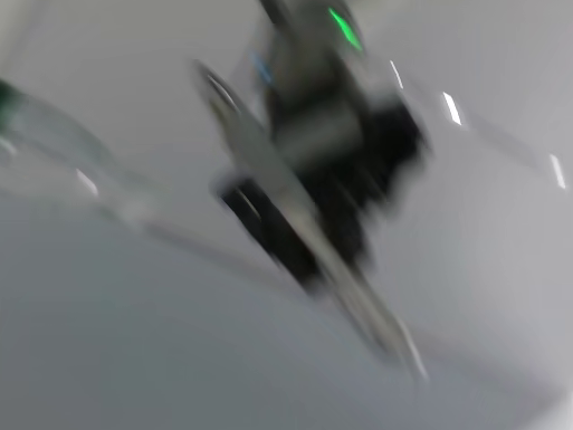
In terms of distance to the camera, between the bottle @ (36,154) and the spot at (441,139) the larger belongs to the spot at (441,139).
The camera is separated from the spot at (263,324) by 0.908 m.
Measured from the camera, the spot at (426,296) is 1.044 m away.
The spot at (11,326) appears at a camera distance of 0.695 m.
Going straight from the bottle @ (36,154) to the spot at (564,420) covers 1.008 m.
The camera is separated from the spot at (400,19) by 0.820 m.
Looking through the camera, the spot at (475,274) is about 1.027 m away.
